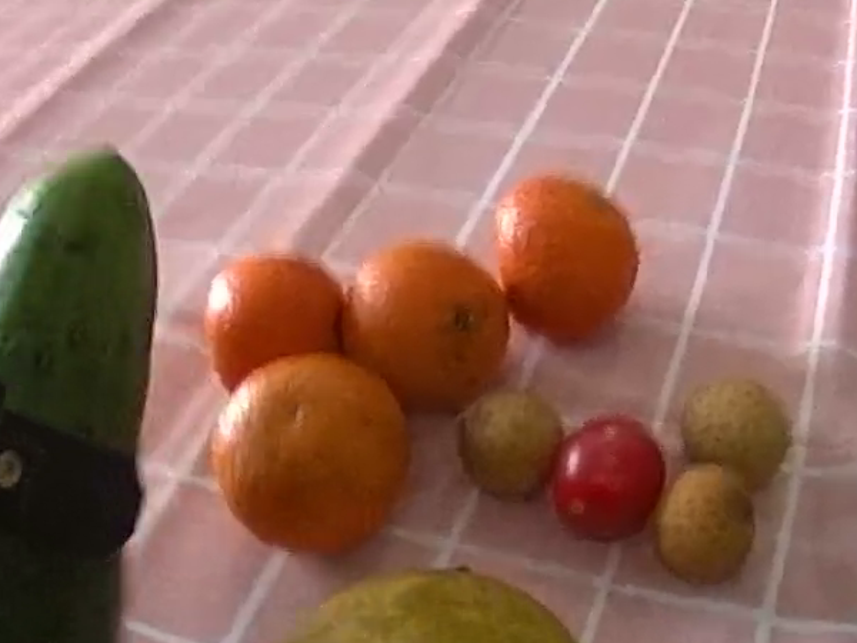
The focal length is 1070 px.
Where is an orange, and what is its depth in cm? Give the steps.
Pixel: (309, 447)
Edge pixels: (212, 454), (409, 454)
Span in pixels = 409 - 212 = 197 px
Real span ~ 4.6 cm
Depth = focal length * real span / span in pixels = 1070 * 4.6 / 197 = 25.0 cm
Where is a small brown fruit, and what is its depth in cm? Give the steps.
Pixel: (706, 525)
Edge pixels: (704, 465), (704, 585)
Span in pixels = 585 - 465 = 120 px
Real span ~ 2.7 cm
Depth = focal length * real span / span in pixels = 1070 * 2.7 / 120 = 24.1 cm
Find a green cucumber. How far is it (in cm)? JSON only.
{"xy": [63, 299], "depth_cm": 16.2}
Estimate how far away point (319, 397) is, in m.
0.244
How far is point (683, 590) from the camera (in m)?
0.243
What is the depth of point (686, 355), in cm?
29.6
